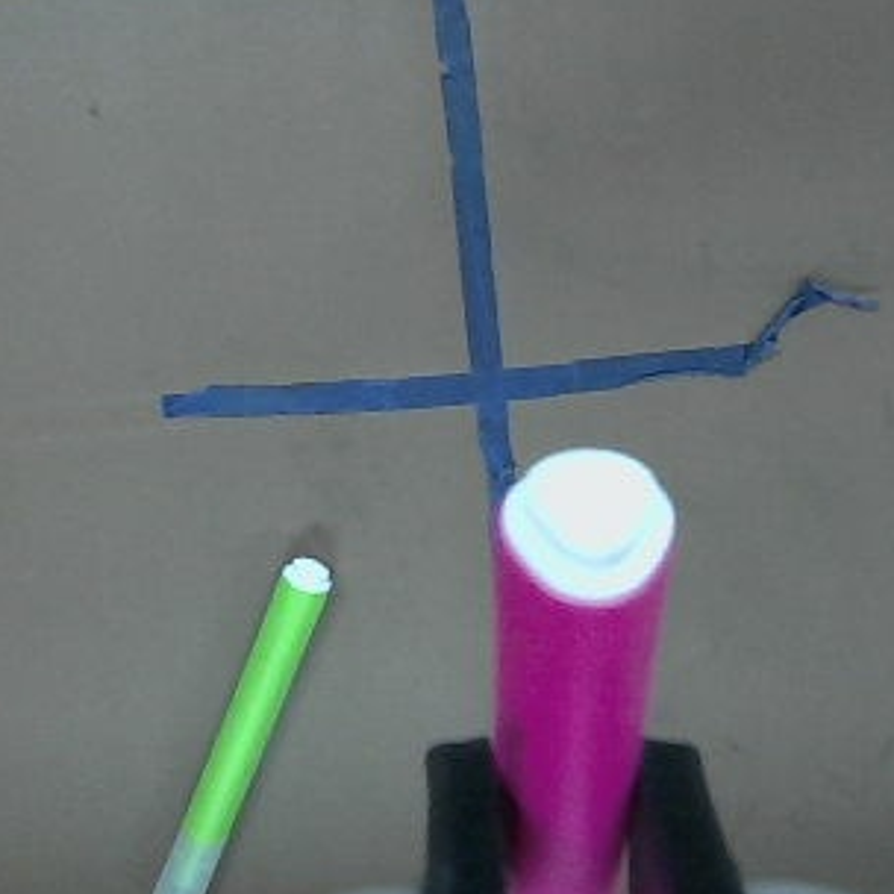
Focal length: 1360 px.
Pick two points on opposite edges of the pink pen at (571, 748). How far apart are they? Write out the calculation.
Real size ≈ 1.5 cm
Opposite edges: (495, 747), (639, 749)
Apparent size = √((639 − 495)² + (749 − 747)²) = 144 px
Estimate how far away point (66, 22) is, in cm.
40.5
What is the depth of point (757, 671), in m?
0.430
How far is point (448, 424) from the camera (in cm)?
42.1
